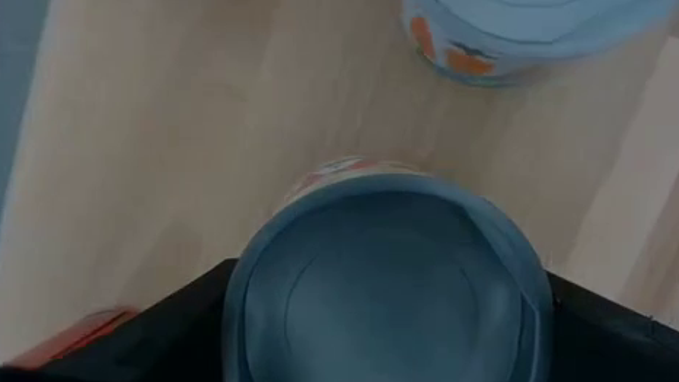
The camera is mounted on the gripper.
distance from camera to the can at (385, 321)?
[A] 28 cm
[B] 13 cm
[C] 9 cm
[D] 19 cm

C

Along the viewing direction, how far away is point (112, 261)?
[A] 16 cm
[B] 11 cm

A

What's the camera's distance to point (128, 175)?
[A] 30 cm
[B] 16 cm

B

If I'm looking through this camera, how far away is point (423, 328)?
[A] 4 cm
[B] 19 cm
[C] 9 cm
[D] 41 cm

C

